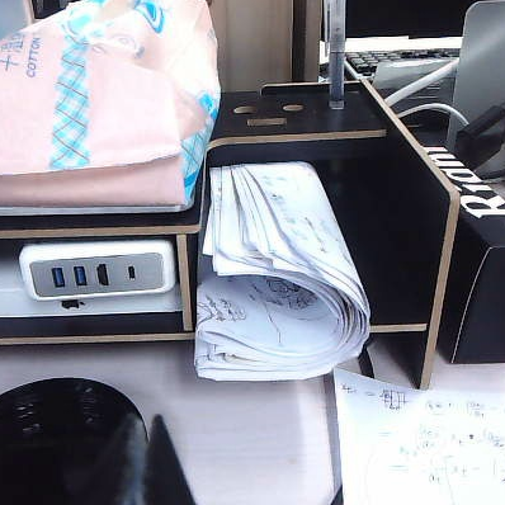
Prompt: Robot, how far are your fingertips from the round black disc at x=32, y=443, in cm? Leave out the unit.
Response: 23.7

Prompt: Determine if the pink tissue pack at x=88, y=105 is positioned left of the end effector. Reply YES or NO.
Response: YES

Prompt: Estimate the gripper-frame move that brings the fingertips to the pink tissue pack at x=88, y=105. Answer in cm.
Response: left: 4.7, down: 2.0, forward: 18.4

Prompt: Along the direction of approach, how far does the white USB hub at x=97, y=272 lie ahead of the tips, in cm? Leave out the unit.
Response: 17.1

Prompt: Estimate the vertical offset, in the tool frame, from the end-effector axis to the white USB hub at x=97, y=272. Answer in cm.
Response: down: 10.6

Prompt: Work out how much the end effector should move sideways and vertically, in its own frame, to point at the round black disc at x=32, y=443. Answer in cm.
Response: left: 8.2, down: 18.3

